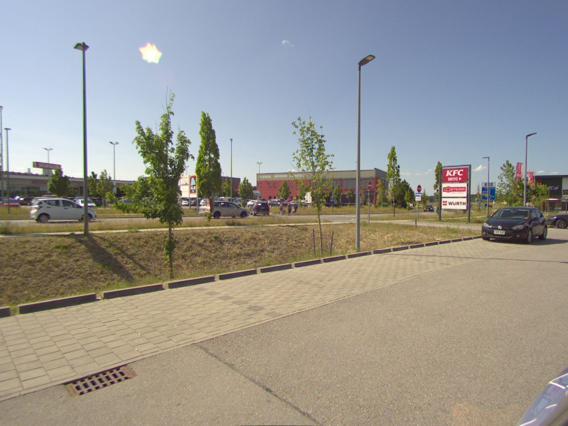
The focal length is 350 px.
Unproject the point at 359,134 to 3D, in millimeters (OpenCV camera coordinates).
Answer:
(2409, -2419, 11328)

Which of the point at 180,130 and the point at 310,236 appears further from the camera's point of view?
the point at 310,236

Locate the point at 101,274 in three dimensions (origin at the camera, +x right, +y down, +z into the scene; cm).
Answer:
(-609, 197, 1166)

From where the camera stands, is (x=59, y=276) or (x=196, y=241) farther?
(x=196, y=241)

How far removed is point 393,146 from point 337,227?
699 inches

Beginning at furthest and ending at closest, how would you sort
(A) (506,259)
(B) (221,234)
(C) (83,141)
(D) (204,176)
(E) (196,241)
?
(D) (204,176)
(B) (221,234)
(E) (196,241)
(C) (83,141)
(A) (506,259)

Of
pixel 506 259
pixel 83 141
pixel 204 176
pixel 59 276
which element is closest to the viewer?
pixel 506 259

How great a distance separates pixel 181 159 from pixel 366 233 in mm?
11808

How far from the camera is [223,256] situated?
15226 mm

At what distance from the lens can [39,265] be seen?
1104cm

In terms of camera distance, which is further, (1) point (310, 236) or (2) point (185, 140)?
(1) point (310, 236)

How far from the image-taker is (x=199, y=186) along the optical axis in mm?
21432

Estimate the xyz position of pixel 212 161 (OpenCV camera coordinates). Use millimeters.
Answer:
(-4555, -3154, 22344)

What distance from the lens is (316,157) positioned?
1595 centimetres

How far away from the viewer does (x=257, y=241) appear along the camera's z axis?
17083 mm

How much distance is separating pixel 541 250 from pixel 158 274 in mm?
13384

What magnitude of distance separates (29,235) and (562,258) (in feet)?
56.3

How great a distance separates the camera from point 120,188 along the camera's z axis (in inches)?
469

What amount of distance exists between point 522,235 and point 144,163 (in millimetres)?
14610

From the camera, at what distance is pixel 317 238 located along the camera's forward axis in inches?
744

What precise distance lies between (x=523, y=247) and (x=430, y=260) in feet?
18.9

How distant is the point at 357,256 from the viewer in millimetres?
10467

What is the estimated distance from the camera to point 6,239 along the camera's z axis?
11.7 m
